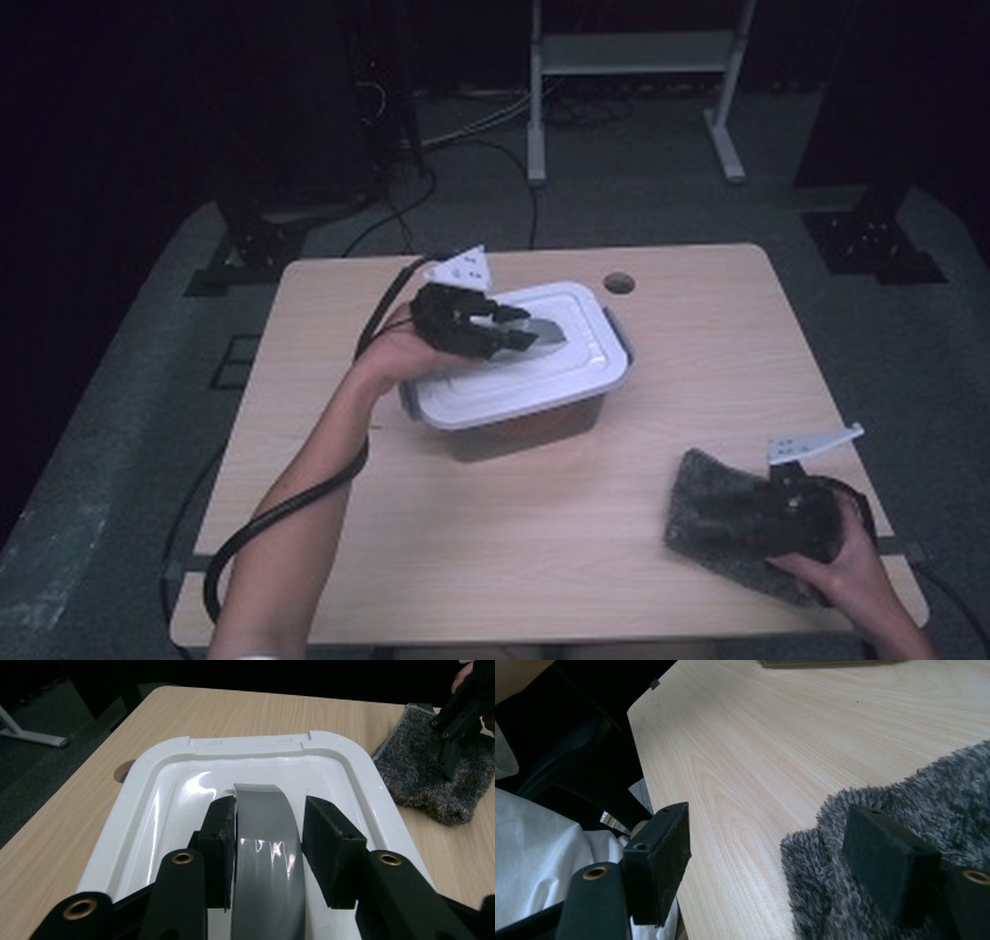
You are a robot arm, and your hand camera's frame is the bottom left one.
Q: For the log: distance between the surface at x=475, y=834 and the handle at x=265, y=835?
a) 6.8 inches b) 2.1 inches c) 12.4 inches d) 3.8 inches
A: c
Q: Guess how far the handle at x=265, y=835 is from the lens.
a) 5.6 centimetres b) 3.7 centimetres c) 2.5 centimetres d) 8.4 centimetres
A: d
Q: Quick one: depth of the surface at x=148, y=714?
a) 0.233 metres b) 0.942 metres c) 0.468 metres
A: c
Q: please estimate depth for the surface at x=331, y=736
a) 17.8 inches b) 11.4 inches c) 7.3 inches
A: c
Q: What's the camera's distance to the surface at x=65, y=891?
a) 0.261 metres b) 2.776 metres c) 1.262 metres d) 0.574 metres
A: a
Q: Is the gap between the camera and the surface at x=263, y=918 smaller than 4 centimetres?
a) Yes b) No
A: b
